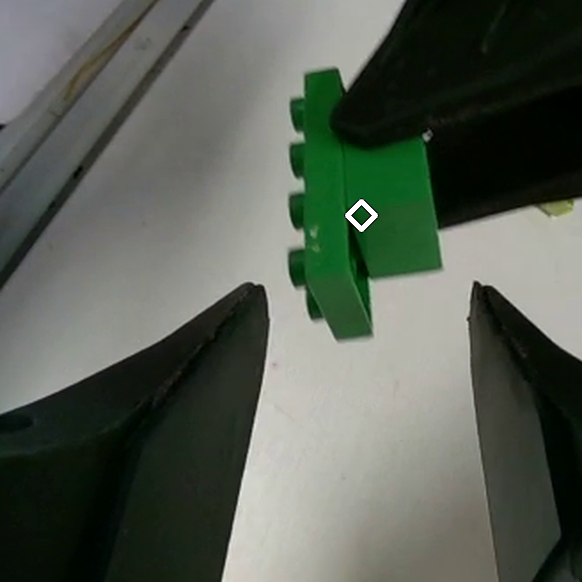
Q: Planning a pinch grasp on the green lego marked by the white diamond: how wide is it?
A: 20 millimeters
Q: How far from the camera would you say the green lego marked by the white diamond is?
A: 158 millimeters
